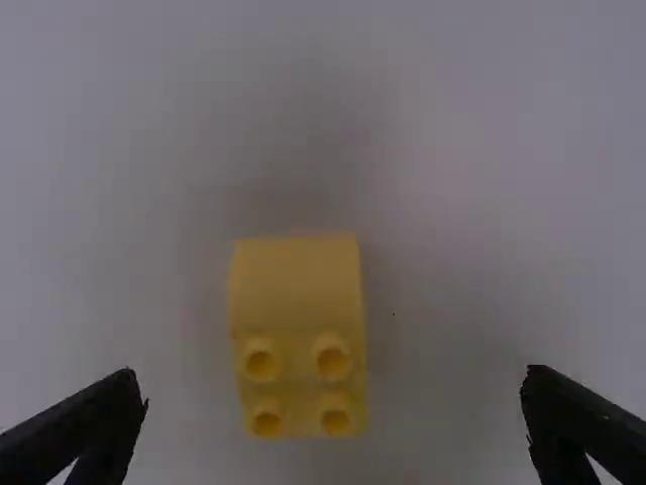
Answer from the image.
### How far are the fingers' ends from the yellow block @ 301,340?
Approximately 1.6 cm.

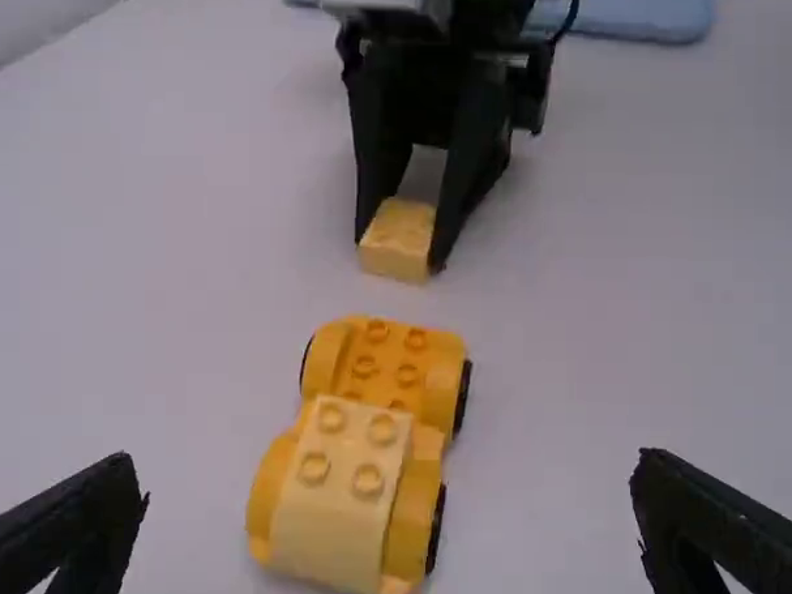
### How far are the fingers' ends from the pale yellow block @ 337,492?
Approximately 5.6 cm.

